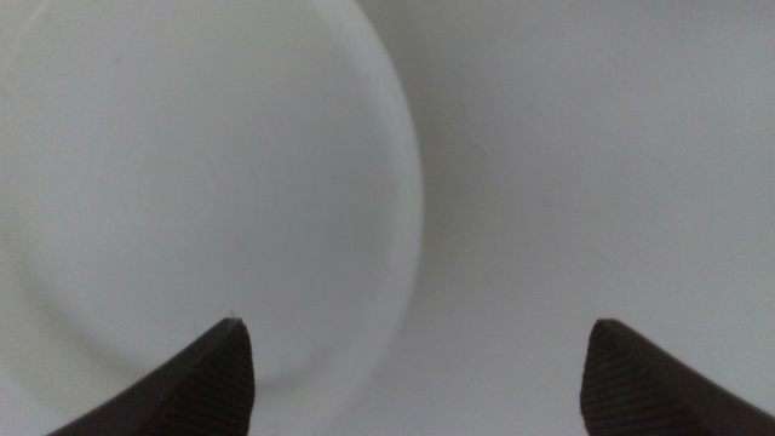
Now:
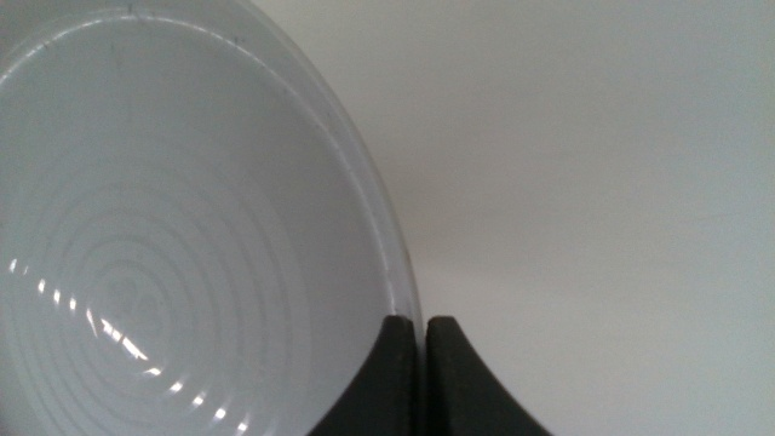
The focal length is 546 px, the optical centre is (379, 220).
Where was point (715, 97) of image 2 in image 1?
out of view
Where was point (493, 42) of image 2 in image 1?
out of view
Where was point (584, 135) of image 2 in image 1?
out of view
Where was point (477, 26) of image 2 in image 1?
out of view
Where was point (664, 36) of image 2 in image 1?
out of view
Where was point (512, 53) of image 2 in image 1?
out of view
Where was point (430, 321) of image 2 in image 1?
on the gripper
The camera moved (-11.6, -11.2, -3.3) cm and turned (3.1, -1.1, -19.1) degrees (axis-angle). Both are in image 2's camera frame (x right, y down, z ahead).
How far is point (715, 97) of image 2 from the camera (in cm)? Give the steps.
Same point in image 1: out of view, so can't triangulate
Estimated depth ≈ 21.7 cm
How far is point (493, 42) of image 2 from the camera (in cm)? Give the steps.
Same point in image 1: out of view, so can't triangulate
Estimated depth ≈ 23.7 cm
